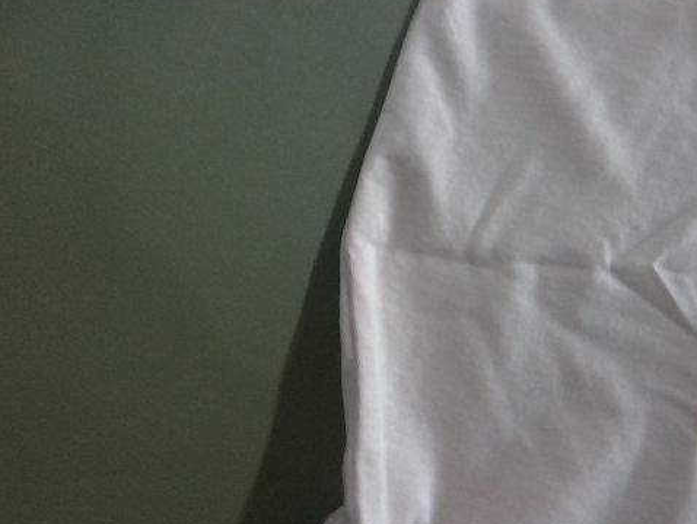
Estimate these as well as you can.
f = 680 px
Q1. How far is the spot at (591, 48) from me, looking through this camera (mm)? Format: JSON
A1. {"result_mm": 179}

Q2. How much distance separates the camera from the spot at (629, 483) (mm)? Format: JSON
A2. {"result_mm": 170}

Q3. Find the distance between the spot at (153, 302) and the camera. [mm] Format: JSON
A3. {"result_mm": 159}

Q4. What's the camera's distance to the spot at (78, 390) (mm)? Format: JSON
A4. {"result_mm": 155}

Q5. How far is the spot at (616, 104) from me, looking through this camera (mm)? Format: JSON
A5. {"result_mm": 179}

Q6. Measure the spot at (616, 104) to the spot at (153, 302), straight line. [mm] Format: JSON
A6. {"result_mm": 128}

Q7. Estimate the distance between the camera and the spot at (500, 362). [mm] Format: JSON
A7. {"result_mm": 169}

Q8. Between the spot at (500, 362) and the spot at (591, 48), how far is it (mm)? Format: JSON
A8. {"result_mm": 85}

